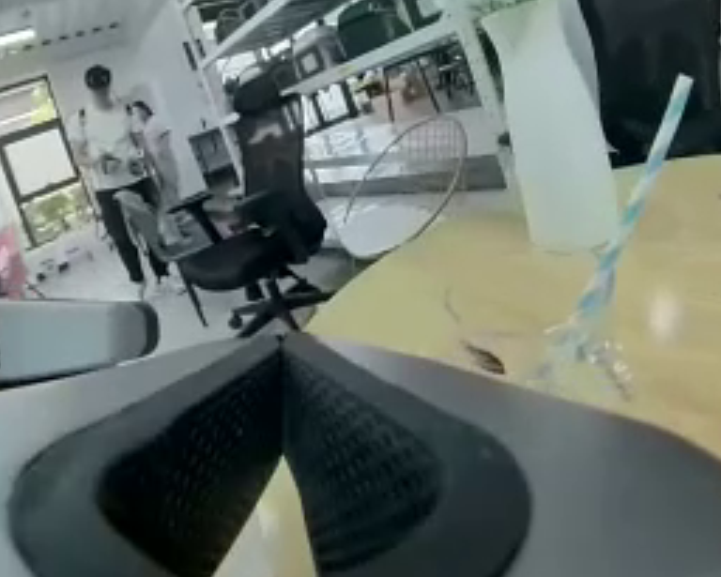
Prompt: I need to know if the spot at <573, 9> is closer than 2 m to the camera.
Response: Yep.

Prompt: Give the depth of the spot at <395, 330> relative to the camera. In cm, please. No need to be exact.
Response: 40 cm.

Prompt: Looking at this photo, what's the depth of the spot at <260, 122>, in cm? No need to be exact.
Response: 182 cm.

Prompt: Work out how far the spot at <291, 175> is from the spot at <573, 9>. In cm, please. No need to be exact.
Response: 129 cm.

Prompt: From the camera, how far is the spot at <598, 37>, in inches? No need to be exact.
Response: 44 in.

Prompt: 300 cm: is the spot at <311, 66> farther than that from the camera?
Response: Nope.

